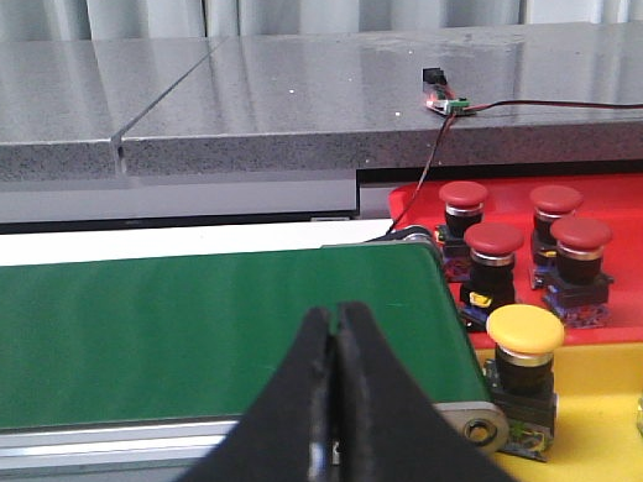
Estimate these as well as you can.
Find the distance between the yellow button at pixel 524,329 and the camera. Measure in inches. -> 12.1 inches, roughly.
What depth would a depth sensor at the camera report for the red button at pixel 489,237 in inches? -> I'd say 15.7 inches.
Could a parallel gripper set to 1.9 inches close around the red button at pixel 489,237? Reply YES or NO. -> YES
